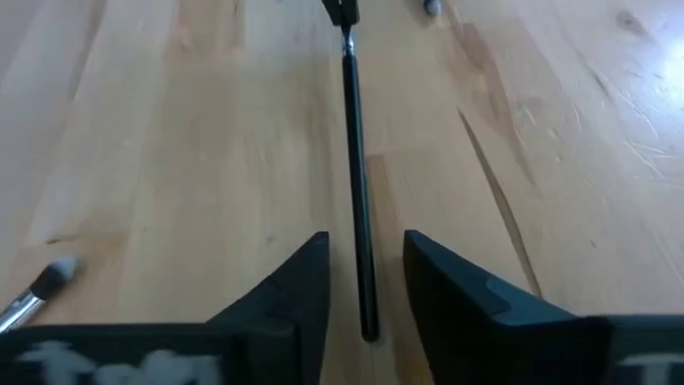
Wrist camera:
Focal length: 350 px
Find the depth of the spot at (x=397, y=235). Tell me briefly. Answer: Depth: 117 mm.
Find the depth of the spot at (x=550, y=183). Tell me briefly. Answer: Depth: 119 mm.
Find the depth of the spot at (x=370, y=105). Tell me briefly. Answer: Depth: 146 mm.
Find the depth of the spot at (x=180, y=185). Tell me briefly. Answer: Depth: 139 mm.
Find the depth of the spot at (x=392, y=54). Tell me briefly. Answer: Depth: 159 mm.
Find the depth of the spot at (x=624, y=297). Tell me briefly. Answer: Depth: 99 mm.
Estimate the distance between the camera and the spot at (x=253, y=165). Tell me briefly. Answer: 139 mm.
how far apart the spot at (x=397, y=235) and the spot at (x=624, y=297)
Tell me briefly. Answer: Roughly 67 mm.
